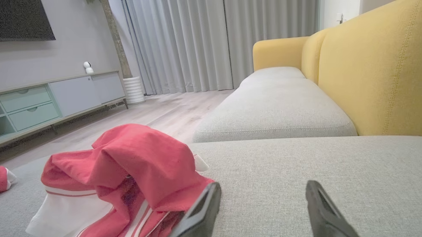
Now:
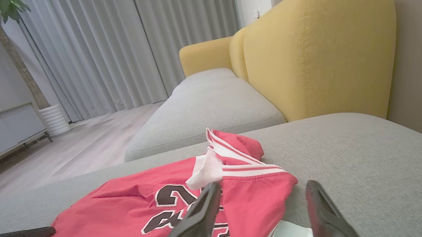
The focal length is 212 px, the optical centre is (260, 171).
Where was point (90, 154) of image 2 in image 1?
[157, 126]
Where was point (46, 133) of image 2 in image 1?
[124, 100]
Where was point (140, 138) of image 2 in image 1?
[210, 122]
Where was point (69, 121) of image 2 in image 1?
[144, 93]
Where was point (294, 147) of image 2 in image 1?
[378, 165]
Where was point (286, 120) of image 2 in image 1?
[358, 132]
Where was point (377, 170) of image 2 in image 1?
out of view
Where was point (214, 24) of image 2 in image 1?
[292, 23]
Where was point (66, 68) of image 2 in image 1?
[152, 46]
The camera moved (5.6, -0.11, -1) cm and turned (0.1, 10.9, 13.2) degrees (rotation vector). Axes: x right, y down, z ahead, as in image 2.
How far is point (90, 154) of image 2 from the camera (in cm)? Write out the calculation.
In image 1: (157, 126)
Lens distortion: small
Without the rotation = (157, 126) rotated by (-0.1, -10.9, -13.2) degrees = (93, 154)
Parallax in x = 93 − 90 = 3 px, too small to triangulate
Depth ≈ 180.8 cm
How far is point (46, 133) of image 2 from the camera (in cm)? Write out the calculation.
In image 1: (124, 100)
Lens distortion: too large to triangulate
Depth ≈ 252.9 cm
